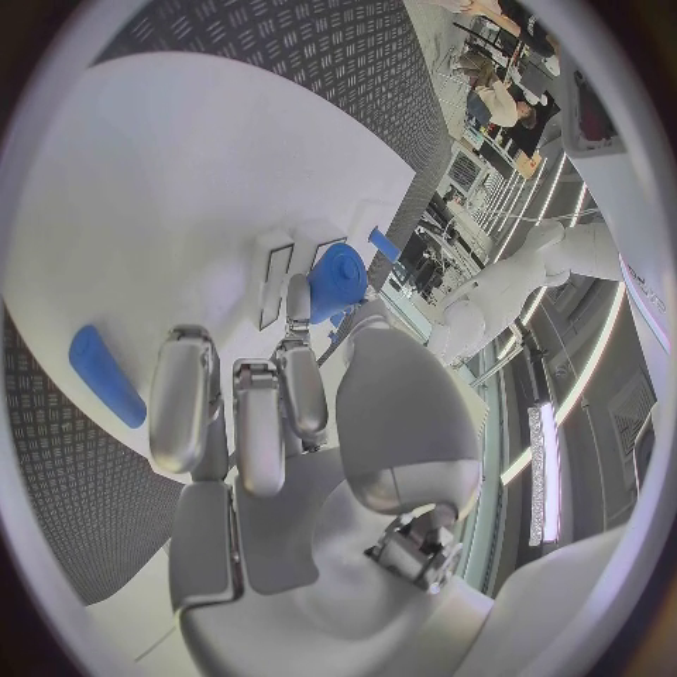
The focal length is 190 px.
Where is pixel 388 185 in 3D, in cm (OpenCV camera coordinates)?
(6.7, -14.4, 19.1)

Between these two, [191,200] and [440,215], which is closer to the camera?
[191,200]

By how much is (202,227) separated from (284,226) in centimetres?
5.2

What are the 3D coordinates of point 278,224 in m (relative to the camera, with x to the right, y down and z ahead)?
(-0.031, -0.053, 0.101)

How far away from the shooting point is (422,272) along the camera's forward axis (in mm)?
1565

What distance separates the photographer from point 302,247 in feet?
0.370

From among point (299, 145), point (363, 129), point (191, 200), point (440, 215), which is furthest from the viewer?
point (440, 215)

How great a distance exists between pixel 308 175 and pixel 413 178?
10.23 inches

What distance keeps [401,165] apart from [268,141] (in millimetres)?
193

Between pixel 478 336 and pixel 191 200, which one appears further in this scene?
pixel 478 336

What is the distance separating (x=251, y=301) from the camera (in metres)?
0.119

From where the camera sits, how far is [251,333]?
14.3 cm

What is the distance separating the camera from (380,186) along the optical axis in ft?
0.576

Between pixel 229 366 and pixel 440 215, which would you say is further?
pixel 440 215

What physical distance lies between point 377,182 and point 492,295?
0.936 feet

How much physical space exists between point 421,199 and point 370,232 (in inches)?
11.12

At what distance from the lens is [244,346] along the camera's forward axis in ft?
0.468

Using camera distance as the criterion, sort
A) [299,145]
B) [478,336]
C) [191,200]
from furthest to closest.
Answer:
1. [478,336]
2. [299,145]
3. [191,200]

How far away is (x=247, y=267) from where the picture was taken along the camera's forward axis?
10.0 cm

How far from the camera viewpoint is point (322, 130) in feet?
0.267

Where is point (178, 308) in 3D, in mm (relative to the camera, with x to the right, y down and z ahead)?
(-74, -11, 74)

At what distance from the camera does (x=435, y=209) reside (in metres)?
0.618

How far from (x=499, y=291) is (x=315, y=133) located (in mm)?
378
